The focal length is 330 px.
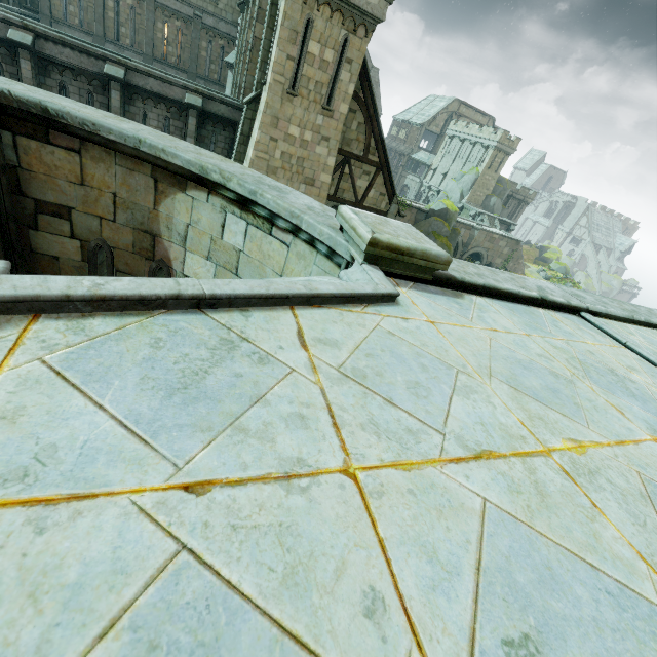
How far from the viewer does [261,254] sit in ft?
14.5

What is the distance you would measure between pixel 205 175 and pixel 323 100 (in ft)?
41.7

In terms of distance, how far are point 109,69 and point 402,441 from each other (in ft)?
65.6

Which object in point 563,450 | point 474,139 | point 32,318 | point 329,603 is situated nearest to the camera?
point 329,603

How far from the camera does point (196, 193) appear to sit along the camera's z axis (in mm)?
4445

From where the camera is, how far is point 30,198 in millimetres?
4598

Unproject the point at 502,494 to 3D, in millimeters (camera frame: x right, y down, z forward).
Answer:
(772, 735, 1457)

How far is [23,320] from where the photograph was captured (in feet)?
4.47

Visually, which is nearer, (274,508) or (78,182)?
(274,508)

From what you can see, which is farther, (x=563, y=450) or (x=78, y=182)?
(x=78, y=182)

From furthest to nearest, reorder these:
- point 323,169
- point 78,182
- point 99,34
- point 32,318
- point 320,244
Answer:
point 99,34 > point 323,169 > point 78,182 > point 320,244 > point 32,318

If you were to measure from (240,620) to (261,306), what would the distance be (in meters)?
1.52

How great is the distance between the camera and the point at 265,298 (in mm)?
2027

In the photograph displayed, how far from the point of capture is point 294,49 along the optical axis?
42.0 ft

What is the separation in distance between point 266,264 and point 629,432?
3968 mm

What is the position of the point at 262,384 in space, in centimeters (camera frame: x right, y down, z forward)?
(-31, 26, 152)

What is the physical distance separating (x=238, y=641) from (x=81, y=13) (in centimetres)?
4058

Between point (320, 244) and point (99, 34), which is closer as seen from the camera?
point (320, 244)

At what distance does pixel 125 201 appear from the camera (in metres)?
4.71

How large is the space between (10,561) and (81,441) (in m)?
0.33

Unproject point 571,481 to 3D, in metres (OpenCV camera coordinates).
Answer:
(1.24, 0.78, 1.68)

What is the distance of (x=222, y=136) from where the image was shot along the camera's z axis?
17.4m

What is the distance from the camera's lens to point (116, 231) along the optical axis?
4.94 m
